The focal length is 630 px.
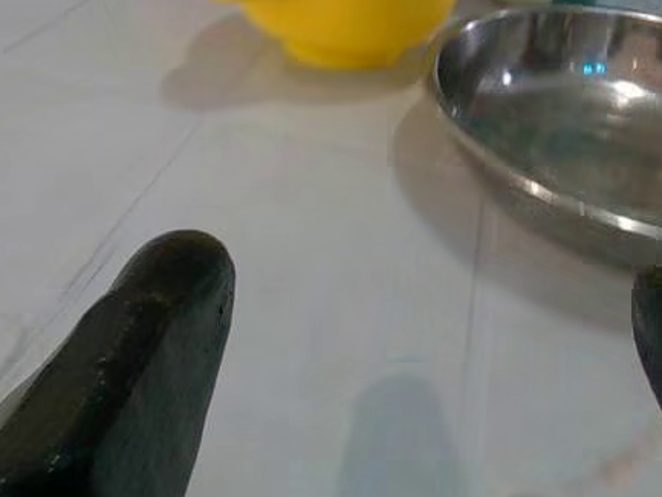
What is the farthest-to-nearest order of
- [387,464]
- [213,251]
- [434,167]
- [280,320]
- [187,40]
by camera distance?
1. [187,40]
2. [434,167]
3. [280,320]
4. [387,464]
5. [213,251]

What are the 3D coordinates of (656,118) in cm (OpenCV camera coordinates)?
(13.3, -5.3, 24.0)

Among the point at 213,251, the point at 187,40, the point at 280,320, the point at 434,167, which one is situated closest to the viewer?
the point at 213,251

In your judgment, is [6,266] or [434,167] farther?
[434,167]

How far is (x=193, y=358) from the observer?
8.3 centimetres

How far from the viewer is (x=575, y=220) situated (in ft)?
0.570

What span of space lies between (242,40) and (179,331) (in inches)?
9.19

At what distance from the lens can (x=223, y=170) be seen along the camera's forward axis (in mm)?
212

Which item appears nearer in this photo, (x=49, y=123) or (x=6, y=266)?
(x=6, y=266)

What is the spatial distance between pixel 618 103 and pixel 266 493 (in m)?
0.211

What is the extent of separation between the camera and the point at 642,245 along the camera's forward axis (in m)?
0.168

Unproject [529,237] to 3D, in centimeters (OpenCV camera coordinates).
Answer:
(6.1, -0.3, 18.7)

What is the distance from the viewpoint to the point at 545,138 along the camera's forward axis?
0.236 meters

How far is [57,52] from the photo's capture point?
0.910ft

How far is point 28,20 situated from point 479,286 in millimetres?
254

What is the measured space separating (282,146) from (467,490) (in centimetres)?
13.7

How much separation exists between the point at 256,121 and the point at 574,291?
13.1 cm

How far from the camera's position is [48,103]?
24.4cm

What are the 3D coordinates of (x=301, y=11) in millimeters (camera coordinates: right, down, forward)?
(-11, -94, 246)

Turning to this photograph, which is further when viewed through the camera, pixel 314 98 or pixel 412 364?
pixel 314 98

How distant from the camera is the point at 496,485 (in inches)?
5.11

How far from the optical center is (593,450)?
0.136m

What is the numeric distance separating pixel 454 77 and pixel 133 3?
0.581ft
